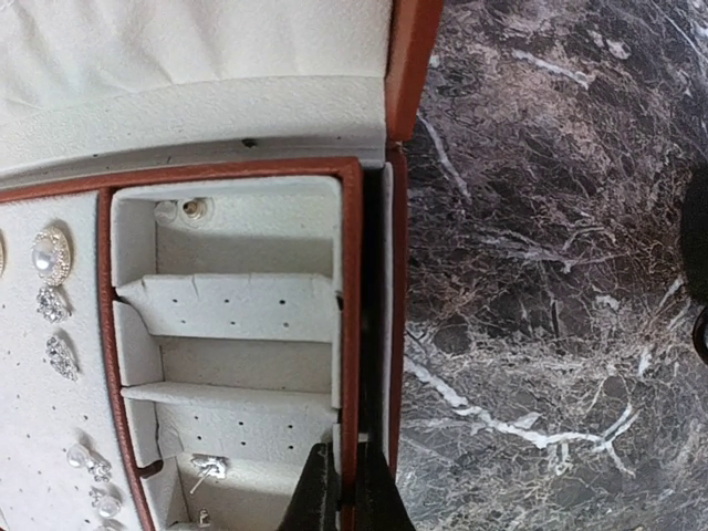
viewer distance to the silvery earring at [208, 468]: 9.6 cm
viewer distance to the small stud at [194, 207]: 8.5 cm
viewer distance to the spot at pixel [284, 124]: 7.6 cm
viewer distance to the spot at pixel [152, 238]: 8.6 cm
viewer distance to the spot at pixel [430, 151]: 14.5 cm
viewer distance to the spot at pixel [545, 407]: 15.3 cm
